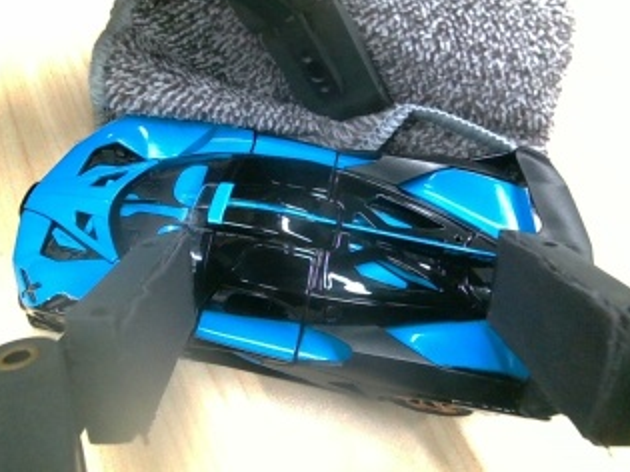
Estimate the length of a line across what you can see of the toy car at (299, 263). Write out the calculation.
True size ~ 6.2 cm
Opposite edges: (290, 376), (310, 145)
Size in pixels = sqrt((310 - 290)**2 + (376 - 145)**2) = 232 px
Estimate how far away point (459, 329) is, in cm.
9.7
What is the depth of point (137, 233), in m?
0.099
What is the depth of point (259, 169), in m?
0.115
